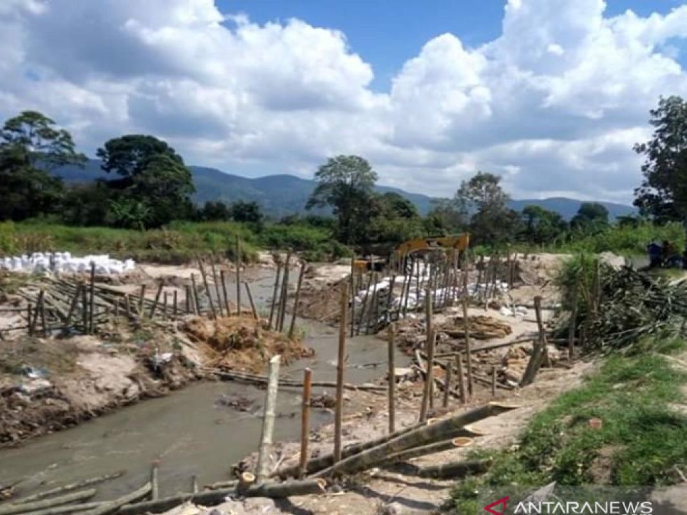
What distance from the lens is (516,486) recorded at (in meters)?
4.06

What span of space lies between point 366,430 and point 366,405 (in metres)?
1.80

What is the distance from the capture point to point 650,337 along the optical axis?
351 inches

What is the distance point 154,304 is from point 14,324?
8.55 ft

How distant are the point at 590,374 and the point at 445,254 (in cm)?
1097

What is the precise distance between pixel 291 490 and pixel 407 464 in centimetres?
100

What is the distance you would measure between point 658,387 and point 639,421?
1.84 m

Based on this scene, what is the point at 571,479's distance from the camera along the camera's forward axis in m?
3.93

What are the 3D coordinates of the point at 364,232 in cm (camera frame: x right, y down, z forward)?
(141, -168, 4007)

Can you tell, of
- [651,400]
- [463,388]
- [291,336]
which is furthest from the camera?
[291,336]

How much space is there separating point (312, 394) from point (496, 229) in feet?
92.5

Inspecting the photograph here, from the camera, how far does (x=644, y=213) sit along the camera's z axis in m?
21.8

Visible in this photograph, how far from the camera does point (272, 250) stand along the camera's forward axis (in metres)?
39.3

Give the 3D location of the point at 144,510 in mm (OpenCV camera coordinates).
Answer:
(-1782, 2266, 5494)

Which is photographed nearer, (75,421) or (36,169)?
(75,421)

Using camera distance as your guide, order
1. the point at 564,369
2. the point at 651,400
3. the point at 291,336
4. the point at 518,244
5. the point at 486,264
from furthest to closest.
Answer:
1. the point at 518,244
2. the point at 486,264
3. the point at 291,336
4. the point at 564,369
5. the point at 651,400

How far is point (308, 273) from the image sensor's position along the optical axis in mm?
29403

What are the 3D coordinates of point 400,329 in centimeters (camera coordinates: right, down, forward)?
(140, 175, 1476)

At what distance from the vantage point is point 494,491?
163 inches

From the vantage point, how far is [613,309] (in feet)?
33.5

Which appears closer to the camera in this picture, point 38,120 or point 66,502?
point 66,502

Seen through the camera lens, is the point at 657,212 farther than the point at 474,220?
No

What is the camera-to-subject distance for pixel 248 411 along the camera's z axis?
947cm
